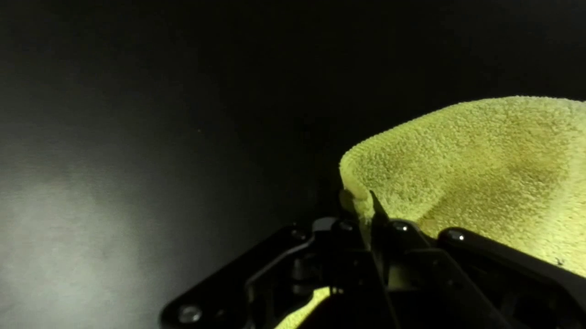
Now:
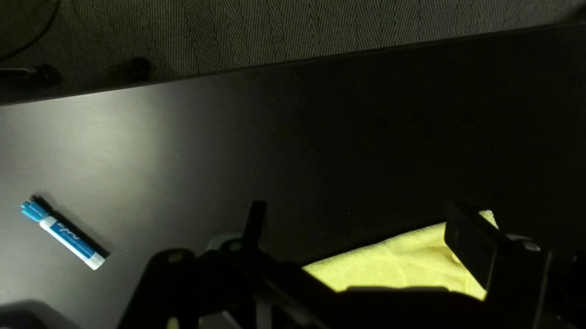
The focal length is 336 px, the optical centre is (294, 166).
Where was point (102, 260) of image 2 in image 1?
out of view
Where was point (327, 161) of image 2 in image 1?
[190, 118]
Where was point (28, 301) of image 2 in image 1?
out of view
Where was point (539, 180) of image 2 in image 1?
out of view
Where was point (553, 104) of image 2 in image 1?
out of view
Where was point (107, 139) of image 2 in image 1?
out of view
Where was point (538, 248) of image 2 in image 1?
on the gripper
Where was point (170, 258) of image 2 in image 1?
on the gripper
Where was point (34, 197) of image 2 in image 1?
out of view
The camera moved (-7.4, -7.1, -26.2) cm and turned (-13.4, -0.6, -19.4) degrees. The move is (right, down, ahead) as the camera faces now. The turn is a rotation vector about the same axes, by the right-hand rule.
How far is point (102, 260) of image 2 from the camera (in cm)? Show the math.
Match in image 1: out of view, so can't triangulate
Estimated depth ≈ 45.7 cm
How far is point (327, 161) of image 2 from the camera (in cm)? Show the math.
Match in image 1: (190, 118)
Lens distortion: small
Without the rotation = (190, 118) rotated by (13.4, 0.6, 19.4) degrees = (223, 0)
Parallax in y = 0 - 161 = -161 px
Pixels from centre = 0 - 166 = -166 px
Depth = (focal length * move down - pixels from centre * move ahead) / parallax = (336 * (-7.1) - (-166) * (-26.2)) / (-161) = (-2385.6 - 4349.2) / (-161) = -6734.8 / (-161) = 41.8 cm
